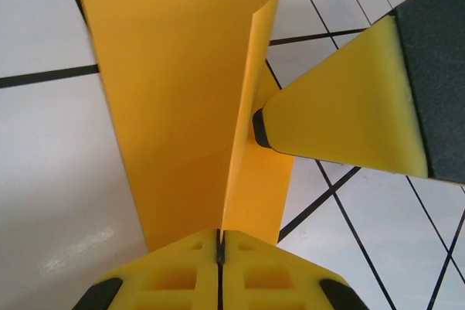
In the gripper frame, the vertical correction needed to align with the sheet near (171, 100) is 2.5 centimeters up.
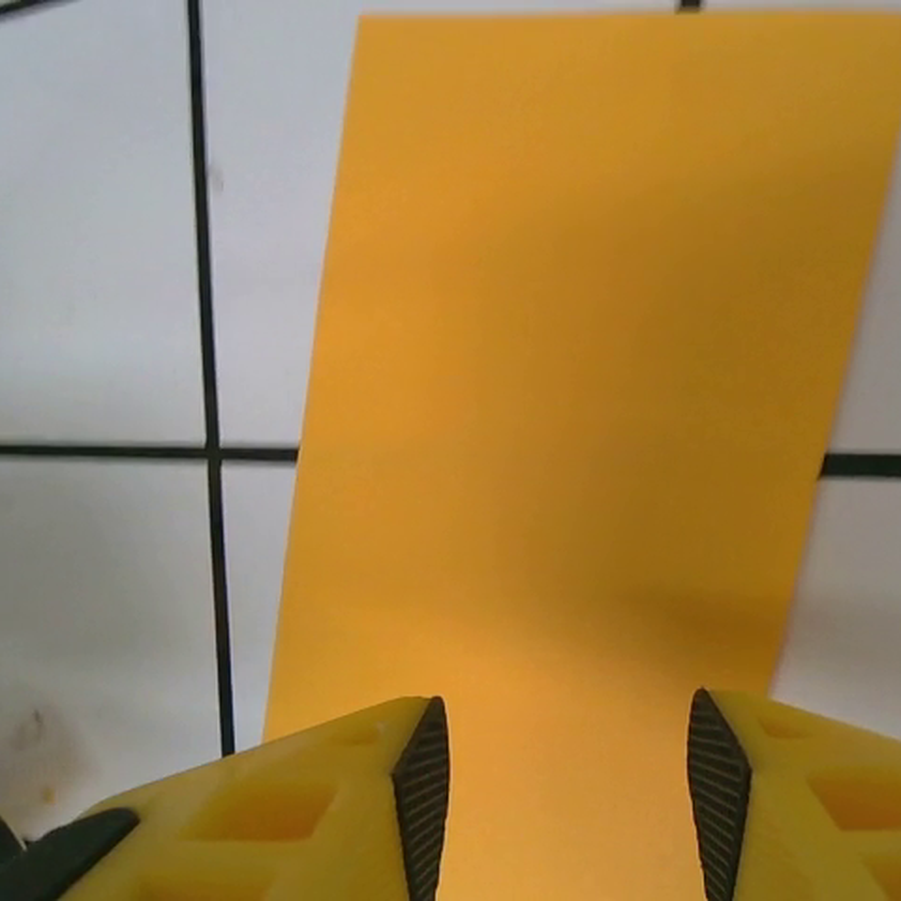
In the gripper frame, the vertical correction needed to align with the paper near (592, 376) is 3.0 centimeters up.
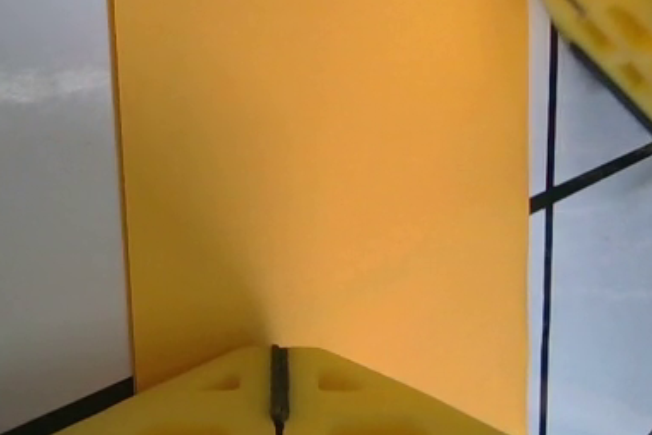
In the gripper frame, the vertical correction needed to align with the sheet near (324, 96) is 3.3 centimeters up.
